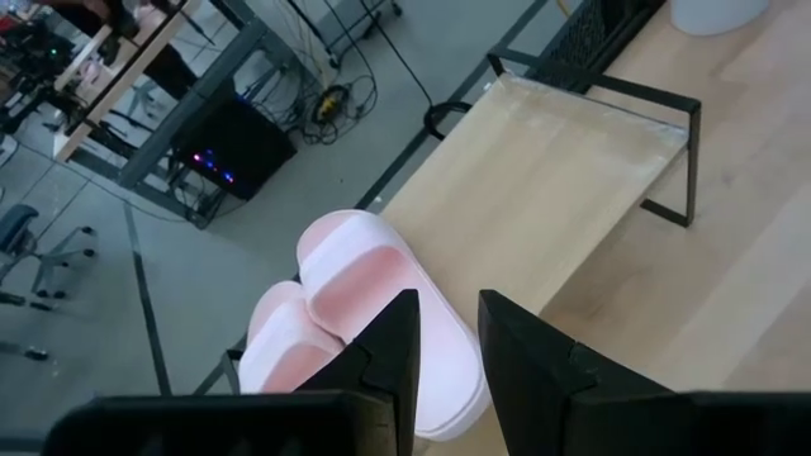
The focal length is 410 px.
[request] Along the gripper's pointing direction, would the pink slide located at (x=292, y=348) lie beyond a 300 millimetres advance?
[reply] No
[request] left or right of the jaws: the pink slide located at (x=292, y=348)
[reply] Left
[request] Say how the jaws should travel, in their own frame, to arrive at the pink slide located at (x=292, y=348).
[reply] Left: 103 millimetres; down: 143 millimetres; forward: 177 millimetres
